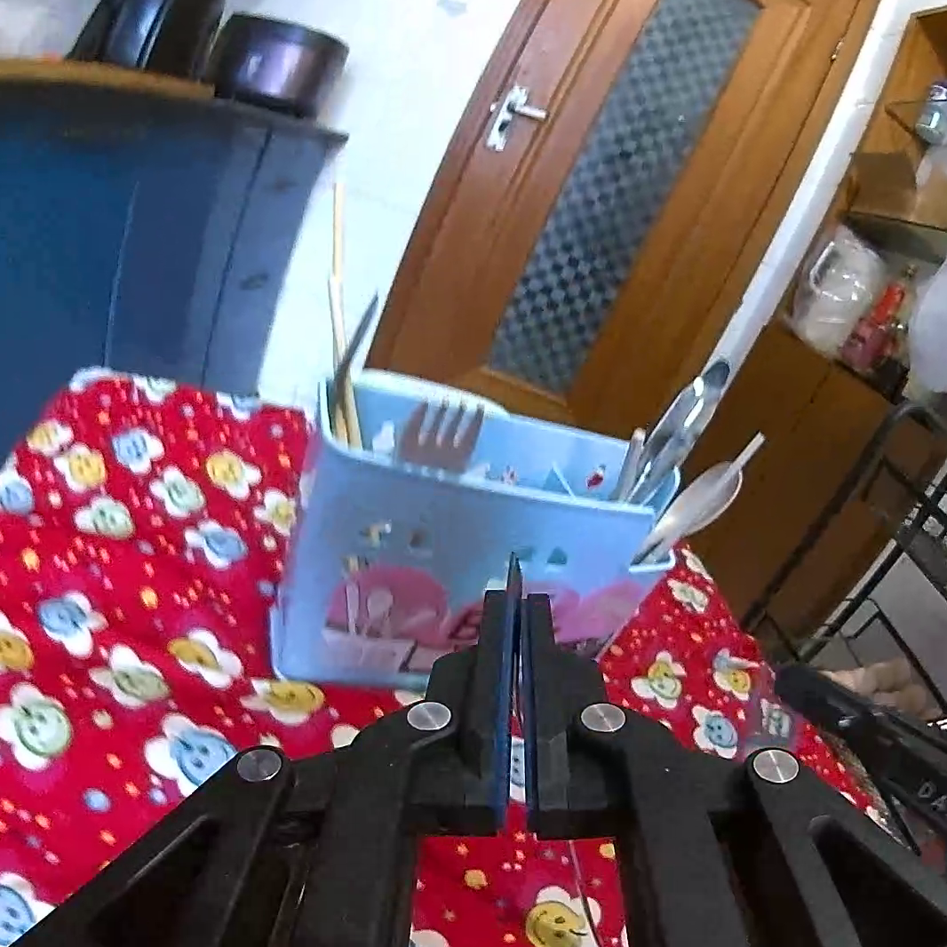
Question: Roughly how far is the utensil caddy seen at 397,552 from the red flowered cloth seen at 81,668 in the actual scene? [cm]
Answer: roughly 16.7 cm

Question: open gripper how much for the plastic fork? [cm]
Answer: roughly 2.6 cm

